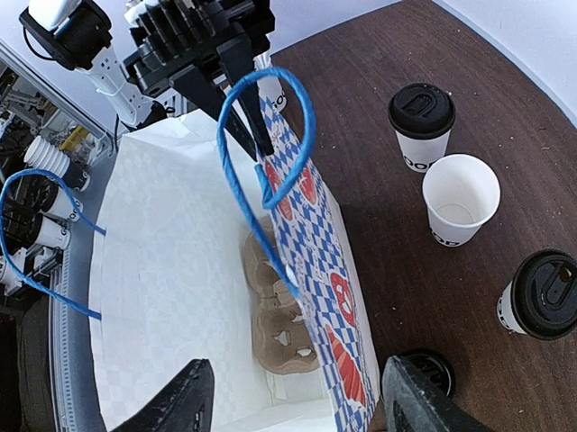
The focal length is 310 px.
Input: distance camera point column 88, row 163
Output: 82.7 centimeters
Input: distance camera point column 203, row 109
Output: 17.4 centimeters
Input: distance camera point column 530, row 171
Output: 36.3 centimeters
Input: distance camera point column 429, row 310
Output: 35.2 centimeters
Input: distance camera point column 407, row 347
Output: 34.4 centimeters
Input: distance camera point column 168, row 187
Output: 31.9 centimeters
